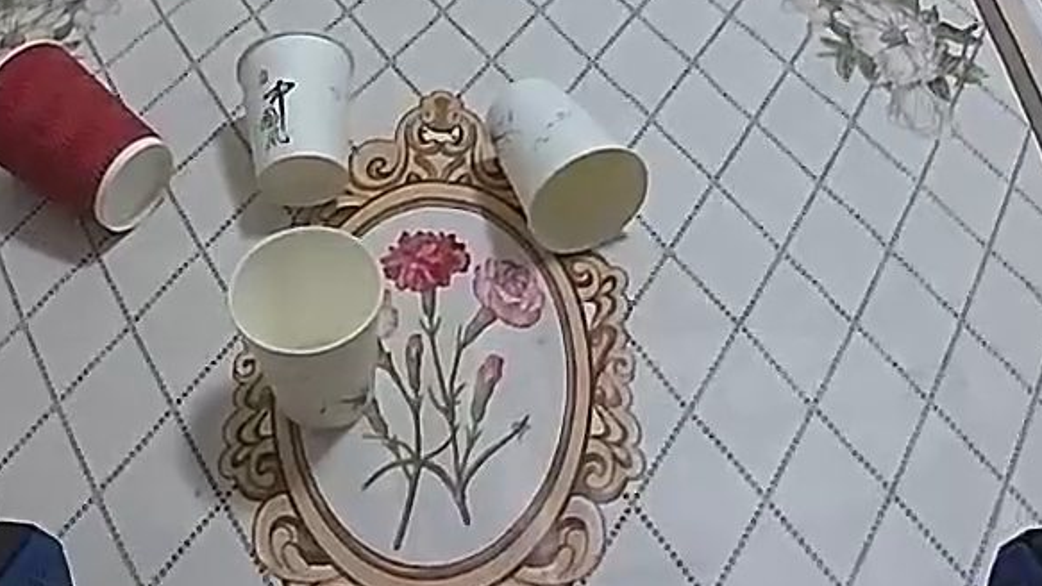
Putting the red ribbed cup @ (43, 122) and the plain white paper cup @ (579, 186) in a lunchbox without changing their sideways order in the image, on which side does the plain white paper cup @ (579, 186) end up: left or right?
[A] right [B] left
[A]
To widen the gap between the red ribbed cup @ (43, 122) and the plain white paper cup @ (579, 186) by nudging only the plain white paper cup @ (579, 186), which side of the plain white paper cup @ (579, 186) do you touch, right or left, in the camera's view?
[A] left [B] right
[A]
